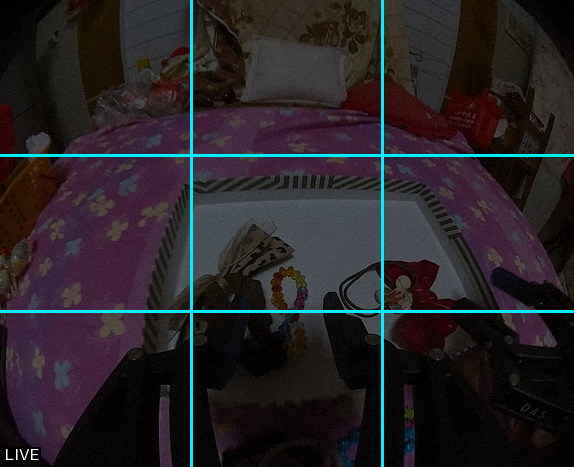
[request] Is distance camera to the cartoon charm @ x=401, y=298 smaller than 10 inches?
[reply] yes
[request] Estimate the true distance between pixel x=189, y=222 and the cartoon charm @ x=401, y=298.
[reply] 9.5 inches
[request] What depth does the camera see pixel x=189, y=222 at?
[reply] 9.5 inches
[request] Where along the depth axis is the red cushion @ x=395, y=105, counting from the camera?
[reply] 22.0 inches
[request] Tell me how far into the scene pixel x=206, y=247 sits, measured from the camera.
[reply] 8.8 inches
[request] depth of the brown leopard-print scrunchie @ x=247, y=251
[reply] 7.3 inches
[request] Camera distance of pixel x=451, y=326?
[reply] 5.9 inches
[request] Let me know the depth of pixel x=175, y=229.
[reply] 8.2 inches
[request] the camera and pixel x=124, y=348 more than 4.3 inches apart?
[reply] yes
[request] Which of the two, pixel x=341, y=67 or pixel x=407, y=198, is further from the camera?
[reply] pixel x=341, y=67
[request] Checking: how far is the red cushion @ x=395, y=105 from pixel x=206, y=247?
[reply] 28.2 inches
